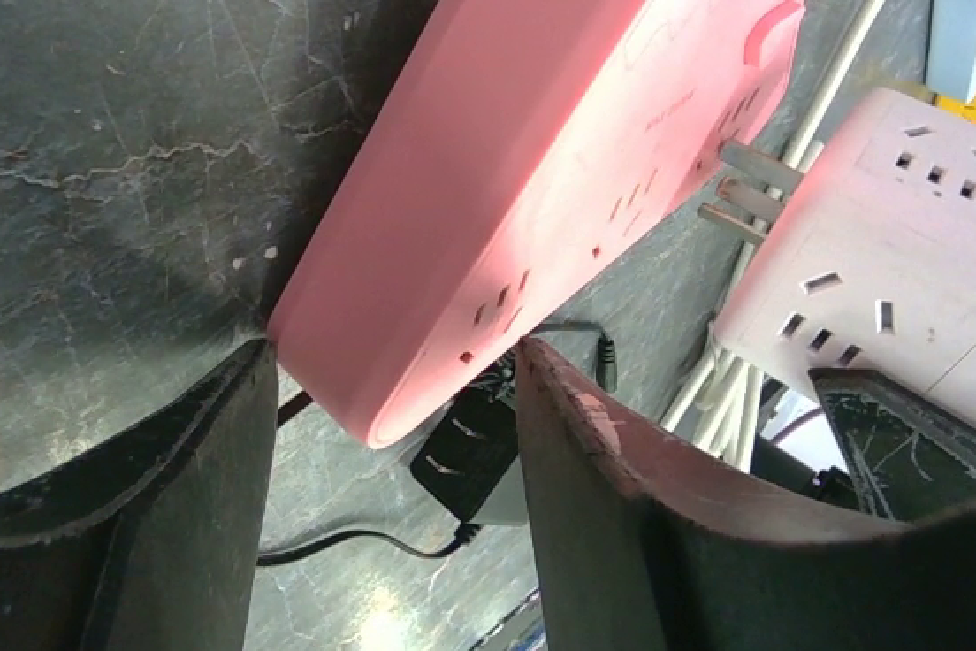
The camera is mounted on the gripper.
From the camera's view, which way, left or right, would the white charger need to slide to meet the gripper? left
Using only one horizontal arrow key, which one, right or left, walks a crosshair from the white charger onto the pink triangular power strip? left
